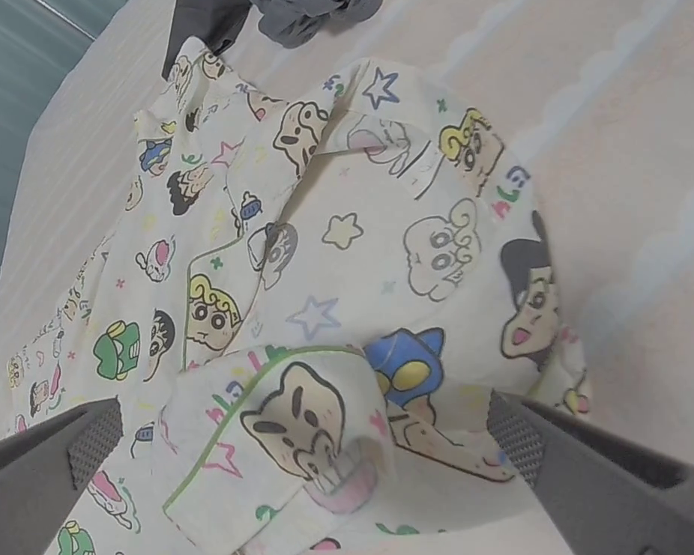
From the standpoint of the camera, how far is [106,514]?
0.22 metres

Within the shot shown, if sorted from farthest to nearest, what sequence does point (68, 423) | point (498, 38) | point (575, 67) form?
point (498, 38) → point (575, 67) → point (68, 423)

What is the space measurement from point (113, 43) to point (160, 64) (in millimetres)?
463

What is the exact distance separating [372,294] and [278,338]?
0.06 m

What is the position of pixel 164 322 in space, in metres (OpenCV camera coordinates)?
(-0.125, 0.034, 0.253)

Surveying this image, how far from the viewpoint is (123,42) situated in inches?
26.04

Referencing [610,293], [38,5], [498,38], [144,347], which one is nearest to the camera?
[610,293]

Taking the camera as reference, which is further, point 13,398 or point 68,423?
point 13,398

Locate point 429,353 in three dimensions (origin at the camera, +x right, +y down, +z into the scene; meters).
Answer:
(0.028, 0.026, 0.133)

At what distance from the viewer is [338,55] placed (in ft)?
0.86

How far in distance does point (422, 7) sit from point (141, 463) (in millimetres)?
353

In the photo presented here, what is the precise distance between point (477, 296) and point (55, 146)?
93.3 centimetres

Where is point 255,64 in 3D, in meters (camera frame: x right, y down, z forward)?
(-0.083, -0.199, 0.320)

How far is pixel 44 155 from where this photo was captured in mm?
726

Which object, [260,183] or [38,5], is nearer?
[260,183]

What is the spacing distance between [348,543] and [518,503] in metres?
0.07

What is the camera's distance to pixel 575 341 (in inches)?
5.40

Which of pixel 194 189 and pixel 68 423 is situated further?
pixel 194 189

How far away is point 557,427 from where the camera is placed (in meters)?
0.07

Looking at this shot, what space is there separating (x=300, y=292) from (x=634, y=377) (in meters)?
0.16

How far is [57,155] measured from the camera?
641mm

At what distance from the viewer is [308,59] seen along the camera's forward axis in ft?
0.92

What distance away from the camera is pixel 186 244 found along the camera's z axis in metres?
0.27
